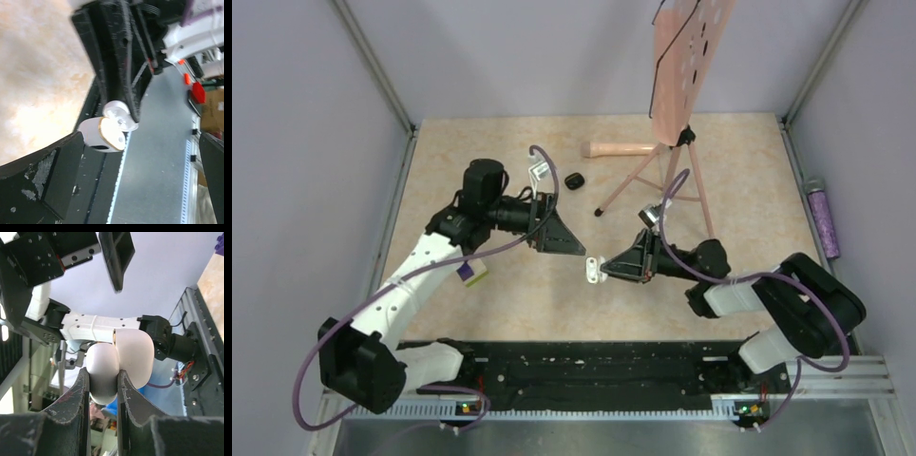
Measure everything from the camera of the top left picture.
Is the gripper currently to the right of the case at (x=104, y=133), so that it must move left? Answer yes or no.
Yes

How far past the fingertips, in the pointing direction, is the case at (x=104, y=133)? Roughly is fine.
2 cm

